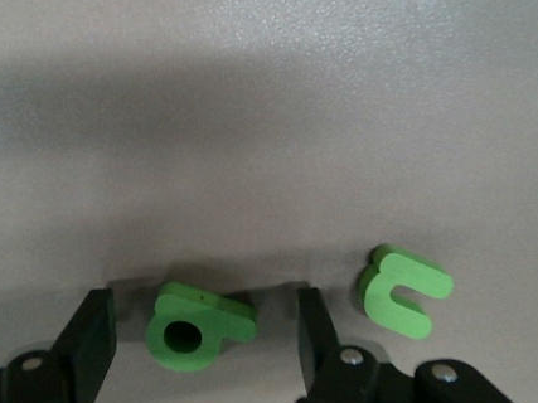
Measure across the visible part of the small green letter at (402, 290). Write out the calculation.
Real size ≈ 2.4 cm
Edge pixels: (384, 326), (419, 257)
Size in pixels = √((419 - 384)² + (326 - 257)²) = 77 px
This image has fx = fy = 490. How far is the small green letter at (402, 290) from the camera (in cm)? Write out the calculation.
Distance = focal length · real size / size in pixels = 490 · 2.4 / 77 = 15.3 cm
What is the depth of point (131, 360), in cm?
15.7
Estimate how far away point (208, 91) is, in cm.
14.7
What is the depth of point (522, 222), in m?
0.153
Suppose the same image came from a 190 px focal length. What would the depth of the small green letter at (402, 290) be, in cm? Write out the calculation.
Distance = focal length · real size / size in pixels = 190 · 2.4 / 77 = 5.9 cm
